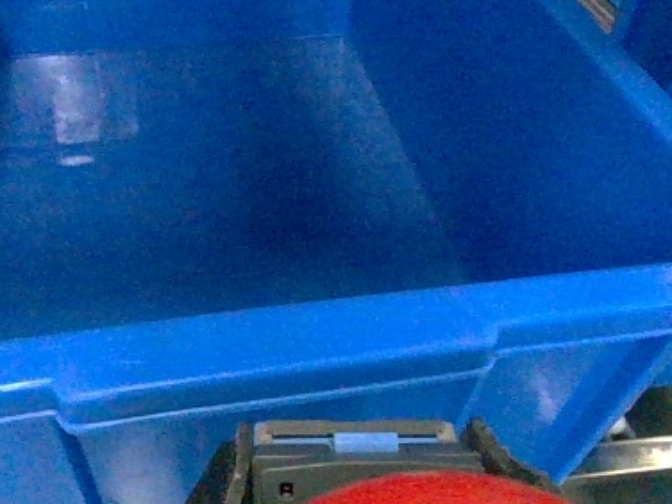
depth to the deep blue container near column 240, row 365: 19 centimetres
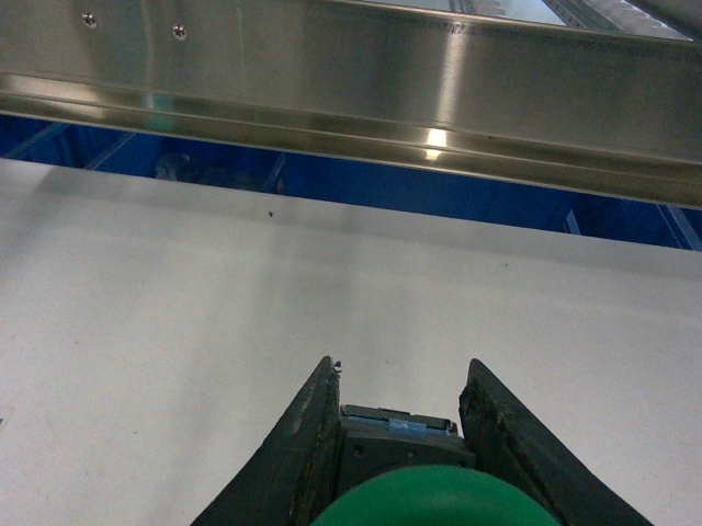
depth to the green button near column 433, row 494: 6 centimetres
